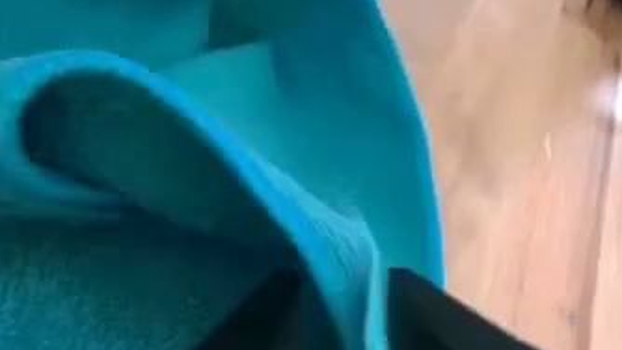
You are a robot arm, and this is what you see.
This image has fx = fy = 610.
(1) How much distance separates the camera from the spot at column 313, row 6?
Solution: Approximately 151 millimeters.
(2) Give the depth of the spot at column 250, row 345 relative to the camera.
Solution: Approximately 74 millimeters.
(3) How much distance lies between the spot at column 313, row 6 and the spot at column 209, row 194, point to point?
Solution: Approximately 65 millimeters.
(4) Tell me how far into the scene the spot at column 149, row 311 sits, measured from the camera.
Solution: Approximately 115 millimeters.
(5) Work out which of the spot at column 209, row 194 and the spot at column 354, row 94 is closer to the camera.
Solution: The spot at column 209, row 194.
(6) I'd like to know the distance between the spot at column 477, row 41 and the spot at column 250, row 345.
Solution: Approximately 228 millimeters.
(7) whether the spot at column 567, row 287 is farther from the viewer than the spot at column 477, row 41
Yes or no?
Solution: No.
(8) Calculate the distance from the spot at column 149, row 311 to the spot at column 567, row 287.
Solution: Approximately 165 millimeters.
